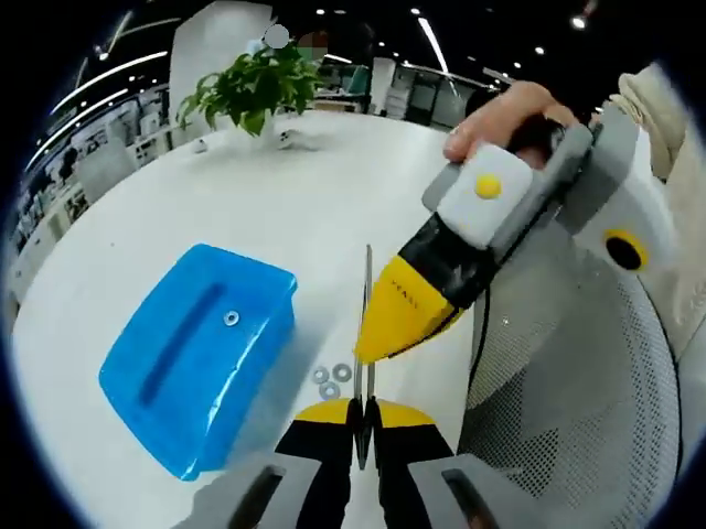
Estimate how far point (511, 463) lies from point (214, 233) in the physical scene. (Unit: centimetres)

Best guess: 44.8 cm.

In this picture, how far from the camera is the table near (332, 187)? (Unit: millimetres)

Maybe 393 mm.

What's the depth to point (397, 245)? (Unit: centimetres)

Point (397, 245) sits about 30.3 cm away.

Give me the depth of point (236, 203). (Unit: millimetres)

About 329 mm.

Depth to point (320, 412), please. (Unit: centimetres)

About 8.9 cm.

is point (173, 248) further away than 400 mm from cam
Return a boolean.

False

